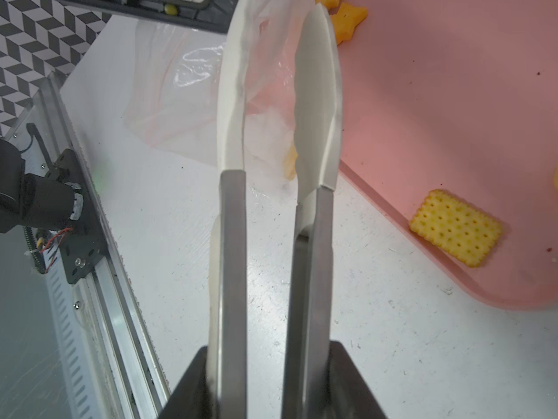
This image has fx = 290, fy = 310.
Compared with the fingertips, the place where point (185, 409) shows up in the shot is lower.
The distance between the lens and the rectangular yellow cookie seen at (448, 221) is 8 inches.
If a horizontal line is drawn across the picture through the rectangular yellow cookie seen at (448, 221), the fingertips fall below it.
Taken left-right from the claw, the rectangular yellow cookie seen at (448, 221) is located 5 inches right.
